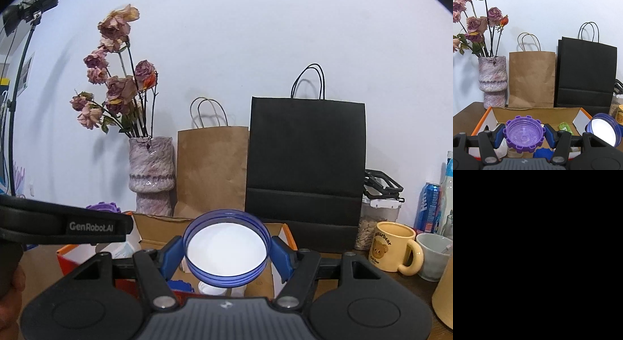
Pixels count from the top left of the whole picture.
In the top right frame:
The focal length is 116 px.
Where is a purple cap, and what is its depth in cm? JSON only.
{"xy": [524, 137], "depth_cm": 14.1}
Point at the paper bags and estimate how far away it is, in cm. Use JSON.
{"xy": [532, 79], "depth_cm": 48.8}
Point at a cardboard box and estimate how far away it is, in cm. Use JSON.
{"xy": [580, 116], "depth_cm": 38.1}
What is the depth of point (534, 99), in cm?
50.1
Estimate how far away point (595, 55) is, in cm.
37.1
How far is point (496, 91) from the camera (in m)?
0.494
